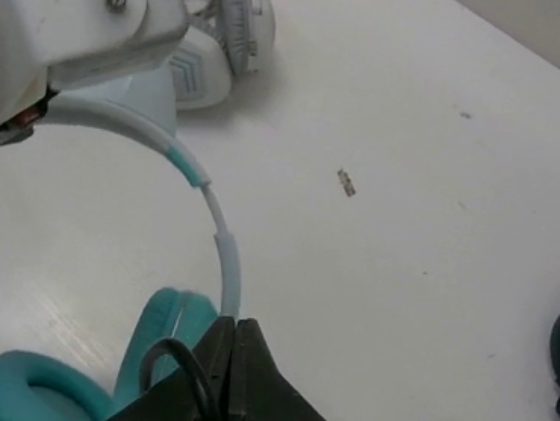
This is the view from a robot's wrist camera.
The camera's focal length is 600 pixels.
Out of point <360, 91> and point <79, 326>, the one further from the camera is point <360, 91>.
Point <528, 279> appears at a camera distance of 54.7 cm.
In camera coordinates, point <71, 190> has a depth of 54.0 cm.
